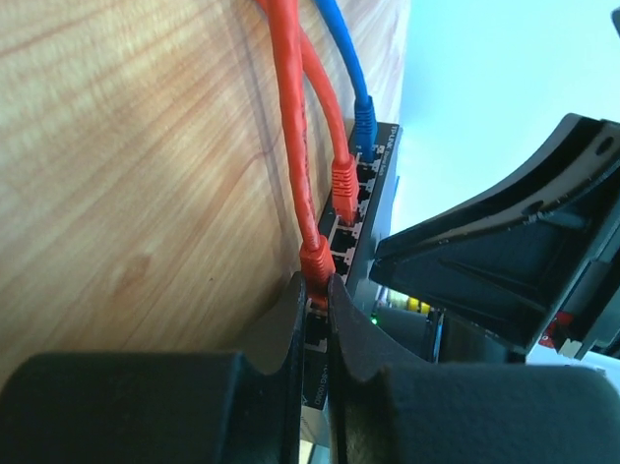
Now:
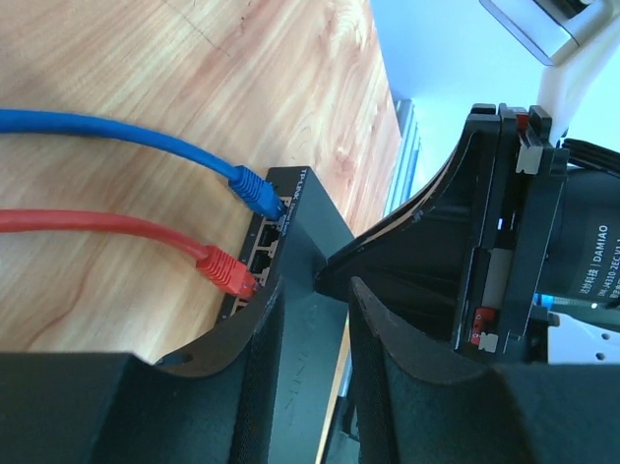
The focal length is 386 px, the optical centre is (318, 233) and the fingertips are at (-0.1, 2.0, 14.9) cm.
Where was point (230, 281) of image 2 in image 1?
[352, 195]
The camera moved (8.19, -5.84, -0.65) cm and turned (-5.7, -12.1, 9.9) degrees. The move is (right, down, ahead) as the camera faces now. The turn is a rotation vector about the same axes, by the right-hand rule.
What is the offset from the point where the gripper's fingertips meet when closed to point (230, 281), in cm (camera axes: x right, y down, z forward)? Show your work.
Match in image 1: (352, 195)
Lens distortion: small
Without the rotation = (352, 195) rotated by (5.7, 12.1, -9.9) degrees = (427, 140)
Shift in x = 427 − 230 = 197 px
Pixels from centre = 427 − 318 = 109 px
Depth = (focal length × move right − pixels from centre × move ahead) / shift = (386 × 8.19 − 109 × (-0.65)) / 197 = (3161.34 − (-70.85)) / 197 = 3232.19 / 197 = 16.4 cm
Right of the camera = (x − centre x) × depth / focal length = (230 − 318) × 16.4 / 386 = -3.7 cm
Down from the camera = (y − centre y) × depth / focal length = (281 − 233) × 16.4 / 386 = 2.0 cm
From the fingertips = (right, down, depth) − fingertips = (-3.7, 2.0, 16.4) − (-0.1, 2.0, 14.9) = (-3.6, 0.0, 1.5) cm
Would the fingertips close on that exact spot? maybe
